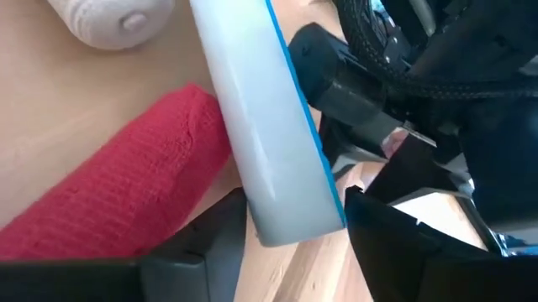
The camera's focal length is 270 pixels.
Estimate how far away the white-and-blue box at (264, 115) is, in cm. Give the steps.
Real size ≈ 3.2 cm
Endpoints: (226, 127), (306, 103)
Size in the image = √((306 - 226)² + (127 - 103)²) = 84 px
Distance = focal length · real size / size in the image = 270 · 3.2 / 84 = 10.3 cm
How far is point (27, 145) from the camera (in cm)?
9.8
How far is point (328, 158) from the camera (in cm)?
16.8
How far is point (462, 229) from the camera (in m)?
0.446
